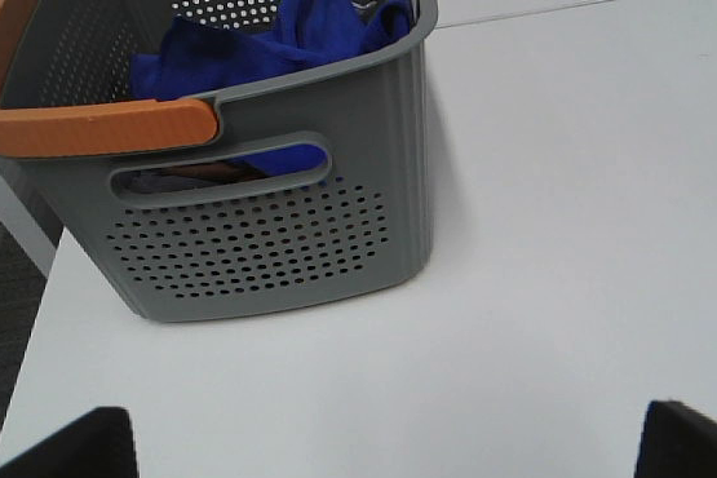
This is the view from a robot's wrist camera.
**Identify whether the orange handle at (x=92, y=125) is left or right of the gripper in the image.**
Left.

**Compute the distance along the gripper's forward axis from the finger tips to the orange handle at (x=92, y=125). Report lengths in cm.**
21.9 cm.

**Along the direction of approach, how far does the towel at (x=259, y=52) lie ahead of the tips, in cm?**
42.2 cm.

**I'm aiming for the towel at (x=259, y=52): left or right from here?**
Left.

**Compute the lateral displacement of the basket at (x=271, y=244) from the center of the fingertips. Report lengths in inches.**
Left 2.7 in.

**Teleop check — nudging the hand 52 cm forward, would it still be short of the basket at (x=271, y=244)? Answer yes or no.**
No.

